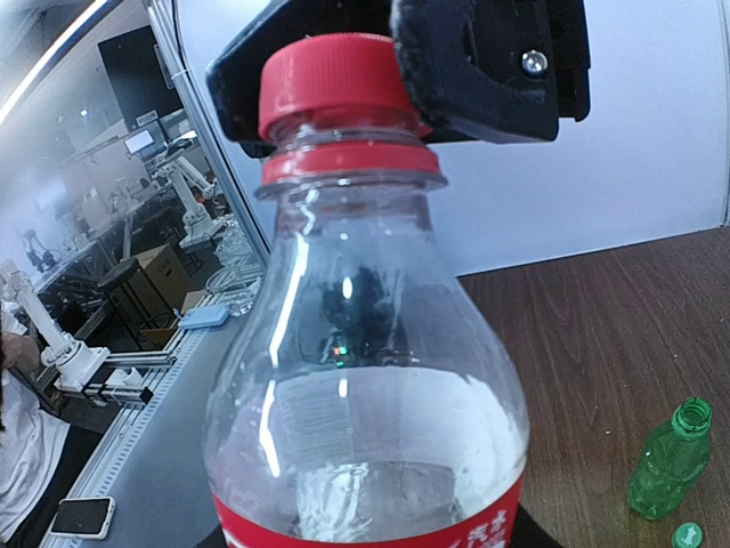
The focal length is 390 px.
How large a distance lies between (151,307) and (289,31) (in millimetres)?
2746

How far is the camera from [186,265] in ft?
9.542

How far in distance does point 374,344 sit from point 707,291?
0.653 metres

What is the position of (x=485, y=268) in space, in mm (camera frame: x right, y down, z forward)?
(226, -6, 741)

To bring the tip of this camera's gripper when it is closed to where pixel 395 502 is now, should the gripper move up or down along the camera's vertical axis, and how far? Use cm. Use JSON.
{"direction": "up", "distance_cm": 2.4}

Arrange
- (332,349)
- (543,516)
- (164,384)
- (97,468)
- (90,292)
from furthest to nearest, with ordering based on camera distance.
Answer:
(90,292), (164,384), (97,468), (543,516), (332,349)

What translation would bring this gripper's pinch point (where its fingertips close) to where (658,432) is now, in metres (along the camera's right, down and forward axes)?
(0.232, 0.075, 0.143)

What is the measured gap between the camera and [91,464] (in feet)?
1.814

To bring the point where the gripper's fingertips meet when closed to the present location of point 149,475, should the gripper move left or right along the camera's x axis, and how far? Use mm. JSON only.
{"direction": "left", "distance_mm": 363}

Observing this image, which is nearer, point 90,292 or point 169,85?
point 169,85

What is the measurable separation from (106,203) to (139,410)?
10.084 feet

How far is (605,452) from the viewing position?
0.338 metres

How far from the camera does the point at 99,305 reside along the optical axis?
9.090 feet

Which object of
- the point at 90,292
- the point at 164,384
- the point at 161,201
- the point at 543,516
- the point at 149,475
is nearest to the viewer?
the point at 543,516

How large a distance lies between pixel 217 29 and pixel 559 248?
29.91 inches

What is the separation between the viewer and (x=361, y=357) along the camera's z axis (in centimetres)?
5.2

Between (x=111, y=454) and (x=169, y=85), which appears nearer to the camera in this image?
(x=111, y=454)

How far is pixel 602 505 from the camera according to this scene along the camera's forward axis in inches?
11.48

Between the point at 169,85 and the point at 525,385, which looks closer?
the point at 525,385

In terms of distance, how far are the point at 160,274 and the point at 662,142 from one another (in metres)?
2.864

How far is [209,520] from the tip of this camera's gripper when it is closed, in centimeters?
47.7

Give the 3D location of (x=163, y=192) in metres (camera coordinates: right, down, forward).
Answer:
(-1.979, -0.759, 3.298)

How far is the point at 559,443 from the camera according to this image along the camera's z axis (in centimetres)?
37.2

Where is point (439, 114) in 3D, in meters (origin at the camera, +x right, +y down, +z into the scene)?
(0.009, -0.021, 0.049)

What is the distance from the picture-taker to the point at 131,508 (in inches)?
17.69

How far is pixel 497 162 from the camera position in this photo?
0.617m

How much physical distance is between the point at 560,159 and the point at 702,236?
326mm
